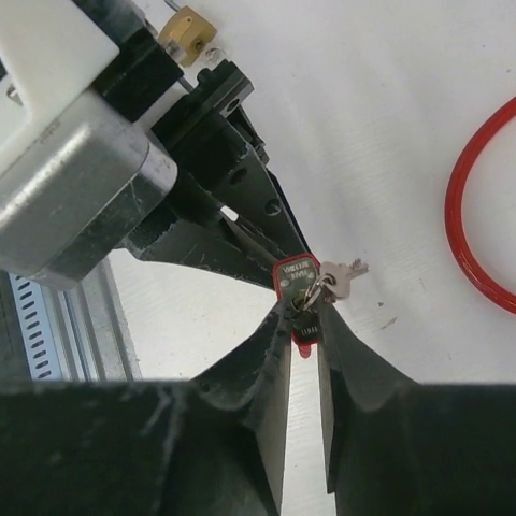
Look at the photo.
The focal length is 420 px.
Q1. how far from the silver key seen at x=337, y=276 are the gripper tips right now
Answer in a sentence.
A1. The gap from the gripper tips to the silver key seen at x=337, y=276 is around 1.9 centimeters.

